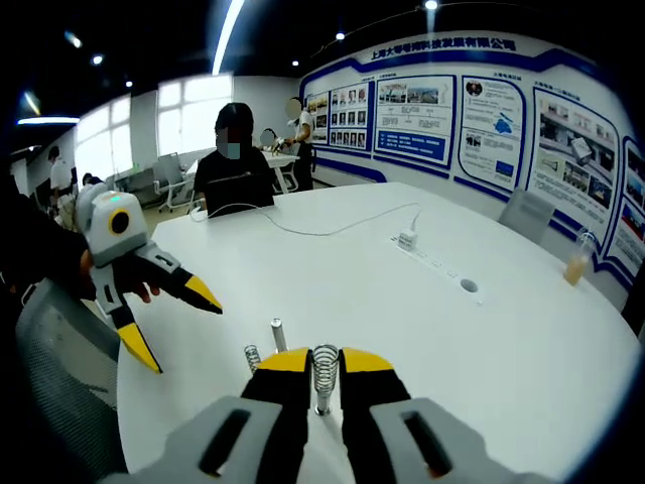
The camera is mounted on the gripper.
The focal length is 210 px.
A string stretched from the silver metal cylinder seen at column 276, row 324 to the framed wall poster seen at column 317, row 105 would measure 4446 mm.
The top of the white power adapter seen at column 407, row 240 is 40 mm above the work surface.
